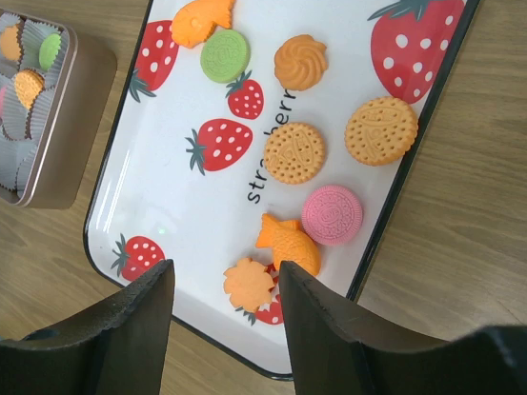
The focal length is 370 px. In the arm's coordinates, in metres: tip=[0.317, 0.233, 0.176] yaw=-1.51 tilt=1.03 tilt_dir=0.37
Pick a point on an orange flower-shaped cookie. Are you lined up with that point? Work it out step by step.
Orange flower-shaped cookie: pixel (250, 284)
Spot straight below the gripper: (313, 257)
Offset right in the picture ~ -0.050 m
Offset up in the picture ~ -0.021 m
Picture right, in the arm's axes = (cos(yaw), sin(yaw)) = (cos(-1.51), sin(-1.51)) = (0.061, -0.998)
Picture up, in the arm's axes = (-sin(yaw), cos(yaw)) = (0.998, 0.061)
Move = offset right * picture right + offset up * picture up = -0.050 * (0.061, -0.998) + (-0.021) * (0.998, 0.061) = (-0.024, 0.049) m
Target = tip + move = (0.317, 0.233) + (-0.024, 0.049) = (0.293, 0.282) m
Distance to move = sqrt((-0.024)**2 + 0.049**2) = 0.055 m
Lined up (within 0.02 m)? 0.055 >= 0.02, so no
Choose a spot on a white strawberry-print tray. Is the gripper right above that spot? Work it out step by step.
White strawberry-print tray: pixel (185, 212)
Spot straight below the gripper: (313, 257)
Offset right in the picture ~ -0.120 m
Offset up in the picture ~ 0.040 m
Picture right, in the arm's axes = (cos(yaw), sin(yaw)) = (cos(-1.51), sin(-1.51)) = (0.061, -0.998)
Picture up, in the arm's axes = (-sin(yaw), cos(yaw)) = (0.998, 0.061)
Move = offset right * picture right + offset up * picture up = -0.120 * (0.061, -0.998) + 0.040 * (0.998, 0.061) = (0.033, 0.122) m
Target = tip + move = (0.317, 0.233) + (0.033, 0.122) = (0.350, 0.355) m
Distance to move = sqrt(0.033**2 + 0.122**2) = 0.126 m
Lined up (within 0.02 m)? 0.126 >= 0.02, so no
